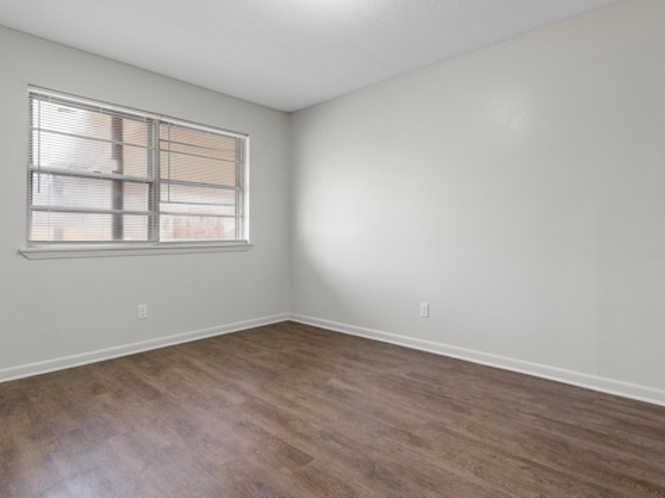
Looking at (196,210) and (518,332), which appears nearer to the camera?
(518,332)

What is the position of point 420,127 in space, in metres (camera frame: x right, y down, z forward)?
(0.81, -1.10, 3.37)

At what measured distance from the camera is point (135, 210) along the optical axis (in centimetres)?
361

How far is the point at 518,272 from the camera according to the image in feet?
9.15

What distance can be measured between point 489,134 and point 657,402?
2.11 meters

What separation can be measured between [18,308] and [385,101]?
3422mm

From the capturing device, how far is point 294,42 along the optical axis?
9.68 feet

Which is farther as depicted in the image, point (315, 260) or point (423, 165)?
point (315, 260)

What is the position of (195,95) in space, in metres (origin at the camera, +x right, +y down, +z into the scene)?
(-1.35, -1.54, 3.89)

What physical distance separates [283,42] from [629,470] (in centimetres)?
336

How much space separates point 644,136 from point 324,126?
118 inches

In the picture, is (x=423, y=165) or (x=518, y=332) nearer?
(x=518, y=332)

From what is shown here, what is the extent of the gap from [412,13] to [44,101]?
2865 millimetres

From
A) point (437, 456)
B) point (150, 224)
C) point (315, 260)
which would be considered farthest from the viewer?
point (315, 260)

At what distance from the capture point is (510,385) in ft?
8.42

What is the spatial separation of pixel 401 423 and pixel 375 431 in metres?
0.17

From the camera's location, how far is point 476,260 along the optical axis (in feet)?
9.95

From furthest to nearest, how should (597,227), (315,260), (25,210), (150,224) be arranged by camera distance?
(315,260) → (150,224) → (25,210) → (597,227)

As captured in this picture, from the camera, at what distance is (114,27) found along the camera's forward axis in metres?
2.82

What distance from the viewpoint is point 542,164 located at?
8.65 ft

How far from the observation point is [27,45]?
9.76 feet

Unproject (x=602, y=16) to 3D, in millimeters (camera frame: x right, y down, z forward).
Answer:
(1793, -1543, 2328)

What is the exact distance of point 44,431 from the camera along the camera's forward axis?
2.17 m
